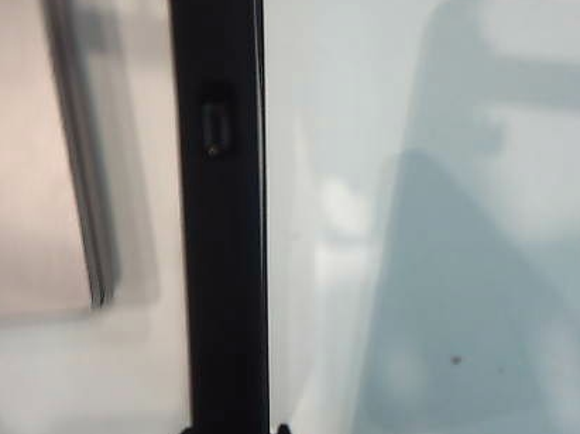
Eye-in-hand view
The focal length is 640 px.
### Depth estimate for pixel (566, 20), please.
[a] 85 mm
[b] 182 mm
[b] 182 mm

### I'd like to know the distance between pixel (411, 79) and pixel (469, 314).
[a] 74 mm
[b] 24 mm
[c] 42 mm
[a] 74 mm

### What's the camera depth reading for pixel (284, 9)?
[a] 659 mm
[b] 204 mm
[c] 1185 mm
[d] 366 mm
[b] 204 mm

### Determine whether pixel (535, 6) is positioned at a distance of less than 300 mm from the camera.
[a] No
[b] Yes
[b] Yes

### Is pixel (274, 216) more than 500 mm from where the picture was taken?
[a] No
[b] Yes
[a] No

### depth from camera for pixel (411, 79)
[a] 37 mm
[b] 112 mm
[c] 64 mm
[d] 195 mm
[d] 195 mm

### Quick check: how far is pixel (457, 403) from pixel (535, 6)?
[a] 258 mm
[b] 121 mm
[b] 121 mm

